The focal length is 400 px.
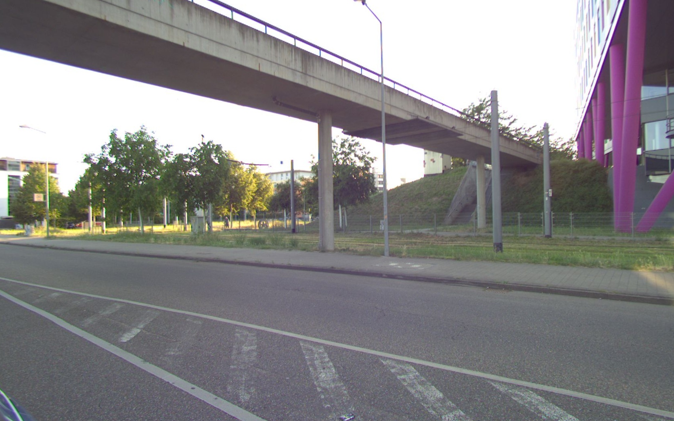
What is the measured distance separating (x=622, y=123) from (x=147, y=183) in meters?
30.7

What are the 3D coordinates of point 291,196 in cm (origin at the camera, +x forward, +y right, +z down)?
(3977, -452, -137)

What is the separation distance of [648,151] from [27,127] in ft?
157

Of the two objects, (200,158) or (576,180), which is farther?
(576,180)

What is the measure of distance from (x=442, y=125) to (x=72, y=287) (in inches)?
727

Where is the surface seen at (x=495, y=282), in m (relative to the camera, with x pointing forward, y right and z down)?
(9.08, 3.56, 1.56)

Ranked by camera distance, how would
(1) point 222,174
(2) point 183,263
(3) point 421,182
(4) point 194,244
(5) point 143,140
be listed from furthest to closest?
1. (3) point 421,182
2. (5) point 143,140
3. (1) point 222,174
4. (4) point 194,244
5. (2) point 183,263

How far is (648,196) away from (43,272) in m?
36.5

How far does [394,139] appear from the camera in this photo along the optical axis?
24.1m

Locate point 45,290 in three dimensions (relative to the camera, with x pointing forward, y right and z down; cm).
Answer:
(853, -621, 165)

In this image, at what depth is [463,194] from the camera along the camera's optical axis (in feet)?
135

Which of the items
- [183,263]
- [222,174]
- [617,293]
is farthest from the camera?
[222,174]

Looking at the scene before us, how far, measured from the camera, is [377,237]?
28.2 meters

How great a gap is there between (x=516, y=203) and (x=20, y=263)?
33.7 meters

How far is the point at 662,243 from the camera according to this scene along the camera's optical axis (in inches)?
725

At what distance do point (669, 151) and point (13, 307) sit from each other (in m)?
38.1

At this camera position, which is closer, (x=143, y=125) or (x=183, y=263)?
(x=183, y=263)

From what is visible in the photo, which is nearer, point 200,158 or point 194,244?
point 194,244

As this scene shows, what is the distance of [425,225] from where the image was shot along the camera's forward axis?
3777cm

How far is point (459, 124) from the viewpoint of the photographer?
24425 millimetres

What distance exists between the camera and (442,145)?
26.6 meters

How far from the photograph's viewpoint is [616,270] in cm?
1014

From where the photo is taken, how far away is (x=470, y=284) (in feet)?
30.5
